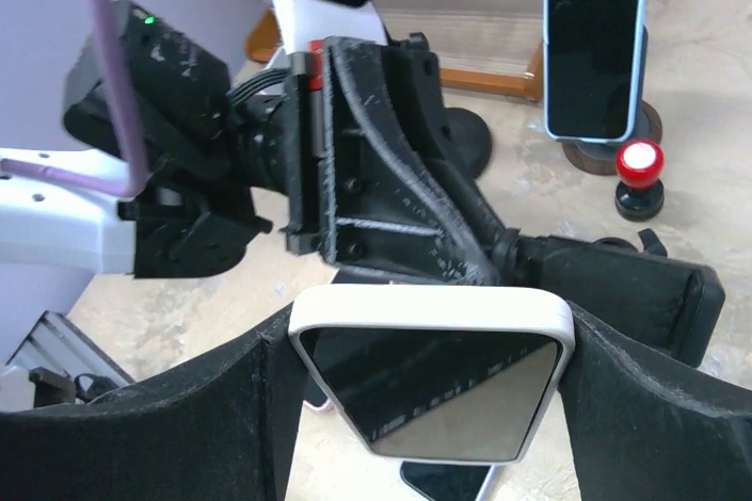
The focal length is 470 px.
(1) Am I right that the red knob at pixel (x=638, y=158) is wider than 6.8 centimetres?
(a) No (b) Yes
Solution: (a)
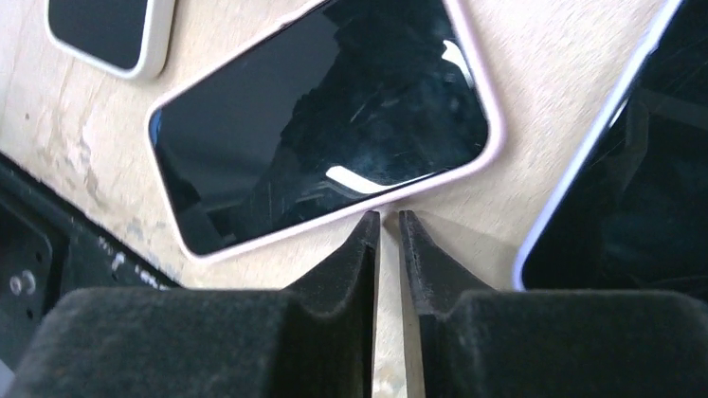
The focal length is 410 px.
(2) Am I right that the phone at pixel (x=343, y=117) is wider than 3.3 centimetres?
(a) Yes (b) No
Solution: (a)
